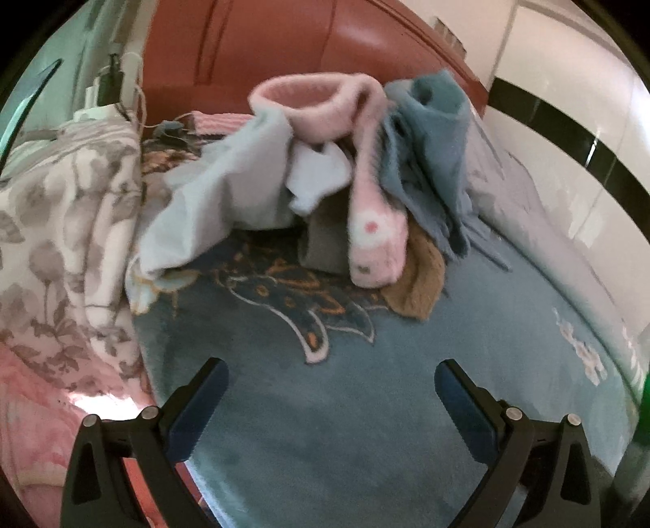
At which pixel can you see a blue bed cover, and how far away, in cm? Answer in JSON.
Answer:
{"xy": [345, 406], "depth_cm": 13.2}

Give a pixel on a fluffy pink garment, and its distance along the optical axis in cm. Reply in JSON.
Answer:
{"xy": [373, 228], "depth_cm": 16.5}

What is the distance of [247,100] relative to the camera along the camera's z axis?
41.9 cm

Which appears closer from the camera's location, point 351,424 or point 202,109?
point 351,424

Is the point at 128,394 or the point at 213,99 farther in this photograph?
the point at 213,99

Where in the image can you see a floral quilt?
(57, 228)

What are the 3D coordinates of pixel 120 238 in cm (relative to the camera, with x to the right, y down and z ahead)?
(-18.0, -4.0, 16.0)

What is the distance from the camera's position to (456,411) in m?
0.081

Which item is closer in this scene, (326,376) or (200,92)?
(326,376)

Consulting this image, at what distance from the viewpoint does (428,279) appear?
0.199 m

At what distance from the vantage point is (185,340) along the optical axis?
13.5 centimetres

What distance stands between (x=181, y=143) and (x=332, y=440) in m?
0.455

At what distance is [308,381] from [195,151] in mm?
377

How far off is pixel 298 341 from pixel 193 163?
7.76 inches

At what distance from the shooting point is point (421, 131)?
14.9cm

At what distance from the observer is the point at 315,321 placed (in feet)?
0.559

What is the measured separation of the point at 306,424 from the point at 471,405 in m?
0.085

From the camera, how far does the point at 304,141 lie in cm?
16.2

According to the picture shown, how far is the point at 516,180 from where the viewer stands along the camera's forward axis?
715 millimetres

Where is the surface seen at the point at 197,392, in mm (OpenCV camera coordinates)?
(-47, 39, 76)

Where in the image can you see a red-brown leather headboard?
(260, 45)
